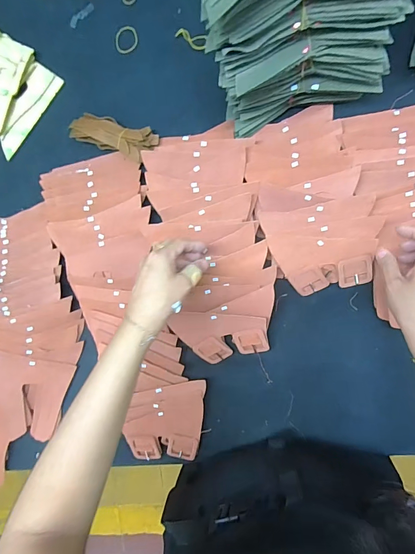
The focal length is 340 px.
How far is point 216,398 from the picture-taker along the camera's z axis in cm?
55.5

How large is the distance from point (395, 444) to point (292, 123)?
48.8 centimetres

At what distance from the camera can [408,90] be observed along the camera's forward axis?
49.6cm

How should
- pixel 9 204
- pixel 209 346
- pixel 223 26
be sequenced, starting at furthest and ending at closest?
1. pixel 9 204
2. pixel 209 346
3. pixel 223 26

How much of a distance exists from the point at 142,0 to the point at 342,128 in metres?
0.38

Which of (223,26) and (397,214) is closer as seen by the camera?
(223,26)

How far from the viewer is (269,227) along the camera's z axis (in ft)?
1.57

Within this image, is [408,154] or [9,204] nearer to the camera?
[408,154]

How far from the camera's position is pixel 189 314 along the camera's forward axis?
512mm

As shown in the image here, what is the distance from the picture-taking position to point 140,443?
1.833 feet

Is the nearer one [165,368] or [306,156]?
[306,156]

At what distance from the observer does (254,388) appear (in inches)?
21.48

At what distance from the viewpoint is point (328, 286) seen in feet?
1.68

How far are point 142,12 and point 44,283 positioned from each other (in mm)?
468

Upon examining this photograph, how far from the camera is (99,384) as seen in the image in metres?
0.33

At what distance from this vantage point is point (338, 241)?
0.47 m

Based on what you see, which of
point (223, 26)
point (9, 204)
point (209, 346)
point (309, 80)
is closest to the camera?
point (223, 26)

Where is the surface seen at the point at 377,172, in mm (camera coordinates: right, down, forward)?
(241, -148, 486)

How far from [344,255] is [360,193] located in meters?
0.09

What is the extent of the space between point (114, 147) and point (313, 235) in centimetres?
33.8

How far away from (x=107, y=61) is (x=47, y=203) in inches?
10.18

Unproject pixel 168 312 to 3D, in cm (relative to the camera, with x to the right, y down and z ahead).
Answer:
(-4.3, 3.8, 37.0)

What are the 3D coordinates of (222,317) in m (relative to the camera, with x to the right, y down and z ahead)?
(0.021, 0.059, 0.498)
